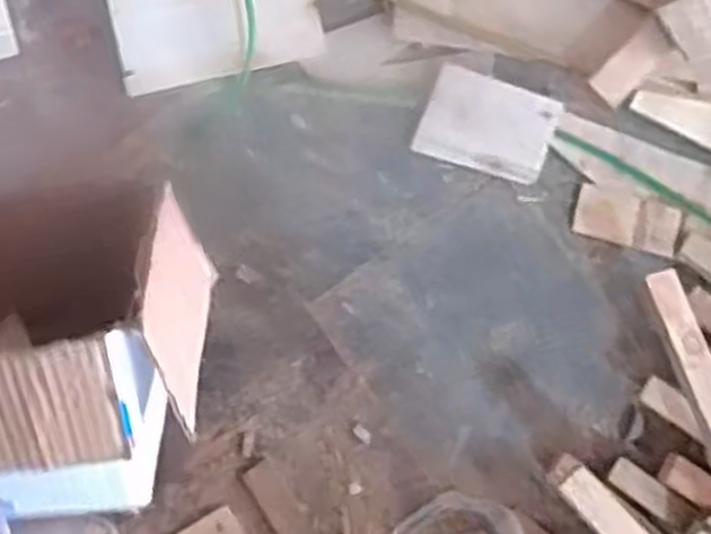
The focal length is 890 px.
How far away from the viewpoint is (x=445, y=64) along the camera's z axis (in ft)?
3.641

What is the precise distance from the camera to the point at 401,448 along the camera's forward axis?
1072 millimetres

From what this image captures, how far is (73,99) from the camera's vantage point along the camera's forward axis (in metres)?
1.068

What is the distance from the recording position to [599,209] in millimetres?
1123

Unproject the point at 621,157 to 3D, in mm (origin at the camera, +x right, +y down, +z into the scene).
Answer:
(321, -137, 1128)

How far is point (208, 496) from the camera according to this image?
3.382 feet

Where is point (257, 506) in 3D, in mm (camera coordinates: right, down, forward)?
(-114, 269, 1037)

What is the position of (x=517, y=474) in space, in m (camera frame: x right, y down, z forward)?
(0.181, 0.234, 1.083)

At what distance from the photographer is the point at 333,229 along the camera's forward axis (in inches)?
43.16

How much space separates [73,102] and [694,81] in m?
0.763

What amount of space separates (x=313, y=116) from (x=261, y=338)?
28.2 cm

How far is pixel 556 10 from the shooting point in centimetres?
111.6

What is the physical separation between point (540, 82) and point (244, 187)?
15.29 inches

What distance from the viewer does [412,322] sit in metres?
1.086

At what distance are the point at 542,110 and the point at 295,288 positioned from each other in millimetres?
376

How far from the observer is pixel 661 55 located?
3.505ft

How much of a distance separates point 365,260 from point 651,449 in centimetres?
38.4

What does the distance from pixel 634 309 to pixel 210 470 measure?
53.5 centimetres
